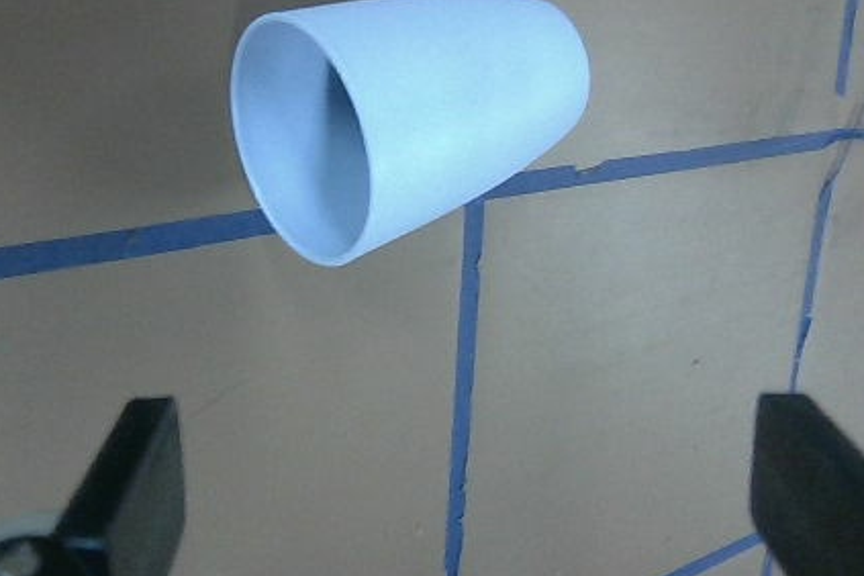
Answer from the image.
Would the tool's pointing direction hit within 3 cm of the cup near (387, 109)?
nope
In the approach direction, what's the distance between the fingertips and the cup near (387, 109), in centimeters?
11.7 cm.
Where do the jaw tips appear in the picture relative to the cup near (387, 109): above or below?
Below.
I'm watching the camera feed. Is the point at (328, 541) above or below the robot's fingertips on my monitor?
Below.
